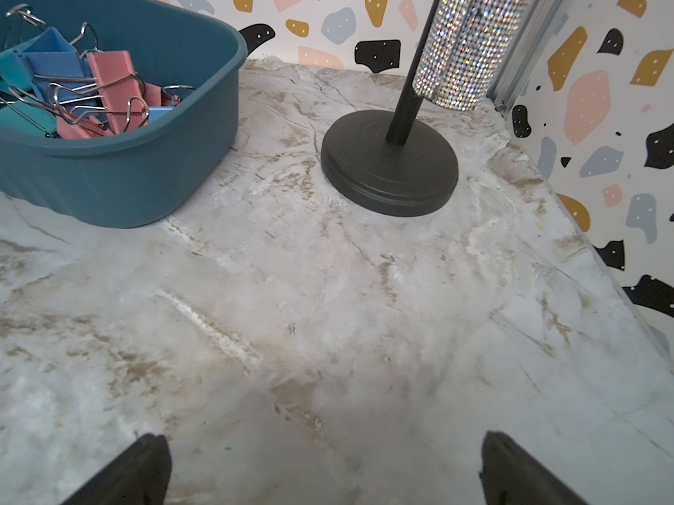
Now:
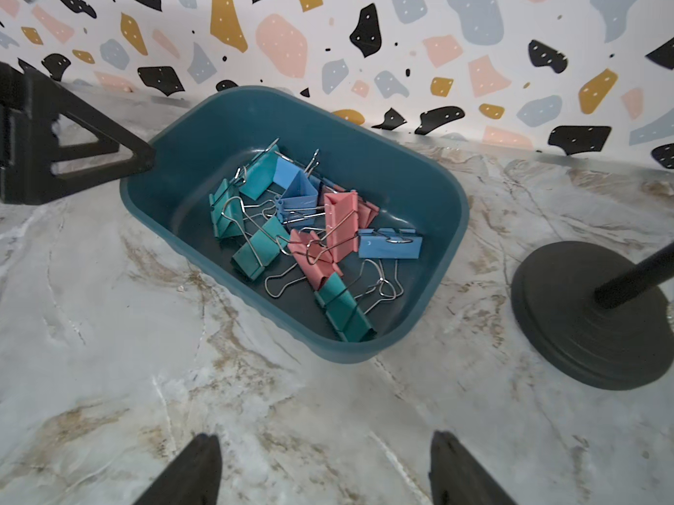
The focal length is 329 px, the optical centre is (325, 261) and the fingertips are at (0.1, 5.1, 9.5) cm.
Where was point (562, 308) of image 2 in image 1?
[358, 152]
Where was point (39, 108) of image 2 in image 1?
out of view
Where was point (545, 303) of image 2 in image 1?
[343, 150]
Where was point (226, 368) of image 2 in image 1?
out of view
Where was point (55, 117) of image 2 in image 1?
out of view
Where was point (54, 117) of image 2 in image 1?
out of view
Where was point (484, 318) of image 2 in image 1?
[294, 179]
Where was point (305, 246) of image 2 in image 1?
[75, 121]
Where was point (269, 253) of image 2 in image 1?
[21, 125]
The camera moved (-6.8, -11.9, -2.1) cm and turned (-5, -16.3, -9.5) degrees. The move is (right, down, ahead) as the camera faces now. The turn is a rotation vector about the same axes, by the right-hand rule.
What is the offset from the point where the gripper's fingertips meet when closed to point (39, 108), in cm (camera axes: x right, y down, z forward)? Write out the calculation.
In image 1: out of view, so can't triangulate
Estimated depth ≈ 17.9 cm
Right of the camera ≈ -15.6 cm
Down from the camera ≈ -7.8 cm
From the fingertips = (right, down, depth) - fingertips = (-15.6, -7.8, 17.9) - (0.1, 5.1, 9.5) = (-15.7, -12.9, 8.4) cm
Would closing now pinch that exact spot? no
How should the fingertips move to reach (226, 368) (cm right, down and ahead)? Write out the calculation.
In image 1: out of view, so can't triangulate
Estimated depth ≈ 24.1 cm
Right of the camera ≈ -7.3 cm
Down from the camera ≈ 7.3 cm
From the fingertips = (right, down, depth) - fingertips = (-7.3, 7.3, 24.1) - (0.1, 5.1, 9.5) = (-7.4, 2.2, 14.6) cm
Would closing now pinch that exact spot? no
